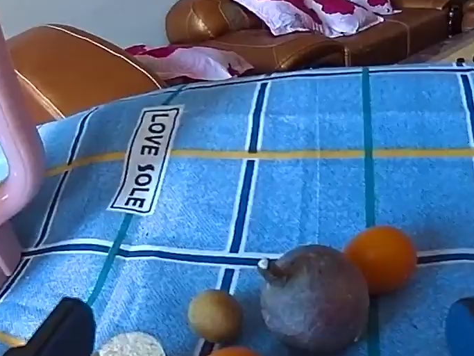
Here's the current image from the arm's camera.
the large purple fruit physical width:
4.5 centimetres.
